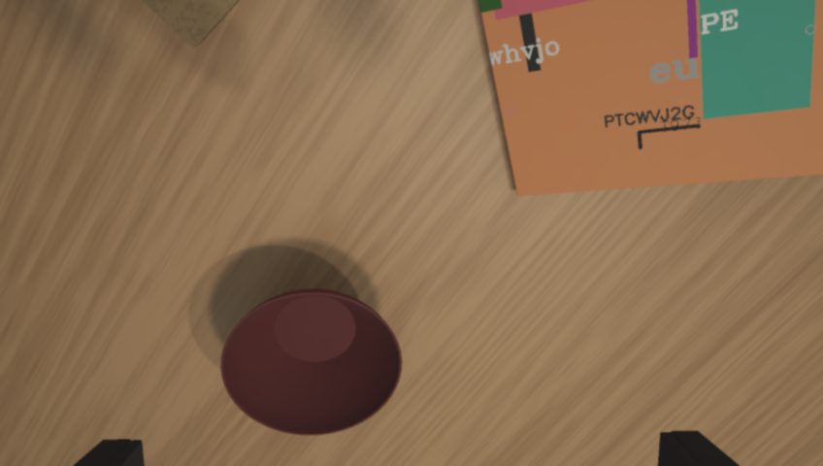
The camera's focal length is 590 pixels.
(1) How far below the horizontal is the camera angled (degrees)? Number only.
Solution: 63
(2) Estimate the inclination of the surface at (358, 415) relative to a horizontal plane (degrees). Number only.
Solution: 70
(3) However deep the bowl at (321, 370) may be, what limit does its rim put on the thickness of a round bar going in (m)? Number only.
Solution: 0.086
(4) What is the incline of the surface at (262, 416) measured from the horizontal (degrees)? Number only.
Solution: 70
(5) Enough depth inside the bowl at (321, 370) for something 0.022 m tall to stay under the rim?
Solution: yes
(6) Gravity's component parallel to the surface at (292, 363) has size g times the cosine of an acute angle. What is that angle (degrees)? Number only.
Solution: 42
